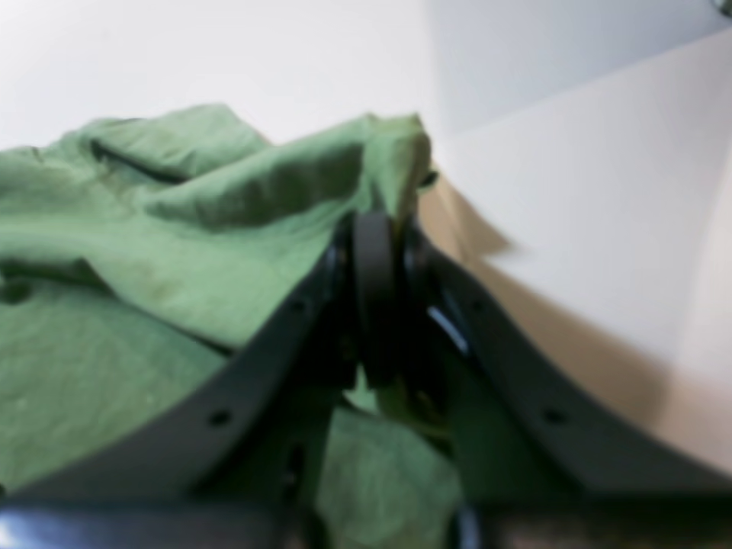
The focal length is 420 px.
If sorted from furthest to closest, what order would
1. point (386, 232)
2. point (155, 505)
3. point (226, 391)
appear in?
point (386, 232) > point (226, 391) > point (155, 505)

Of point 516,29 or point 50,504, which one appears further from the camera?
point 516,29

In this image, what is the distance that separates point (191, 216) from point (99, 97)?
0.426 feet

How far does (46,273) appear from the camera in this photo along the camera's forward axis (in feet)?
0.547

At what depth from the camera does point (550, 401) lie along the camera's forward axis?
60 mm

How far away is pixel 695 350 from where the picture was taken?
15.7 cm

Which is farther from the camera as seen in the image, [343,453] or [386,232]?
[343,453]

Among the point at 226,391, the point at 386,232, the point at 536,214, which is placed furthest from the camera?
the point at 536,214

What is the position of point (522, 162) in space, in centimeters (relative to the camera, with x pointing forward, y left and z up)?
(19.9, -7.7, 5.5)

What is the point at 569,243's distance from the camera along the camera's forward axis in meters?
0.180

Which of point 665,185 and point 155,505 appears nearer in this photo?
point 155,505

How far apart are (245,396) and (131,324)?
0.118 meters

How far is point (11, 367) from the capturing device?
0.157m

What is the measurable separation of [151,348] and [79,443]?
37 millimetres

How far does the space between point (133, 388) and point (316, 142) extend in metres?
0.108

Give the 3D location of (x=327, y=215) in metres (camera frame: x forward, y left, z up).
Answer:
(0.164, 0.015, 0.023)

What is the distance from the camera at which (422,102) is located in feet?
0.722

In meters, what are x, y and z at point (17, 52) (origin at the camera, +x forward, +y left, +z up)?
(0.262, 0.209, 0.134)

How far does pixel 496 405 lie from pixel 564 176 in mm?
165

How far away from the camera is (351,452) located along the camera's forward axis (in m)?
0.135

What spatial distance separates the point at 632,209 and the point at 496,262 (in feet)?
0.230

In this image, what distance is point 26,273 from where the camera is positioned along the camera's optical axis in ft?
0.550

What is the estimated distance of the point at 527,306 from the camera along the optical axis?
0.170 metres
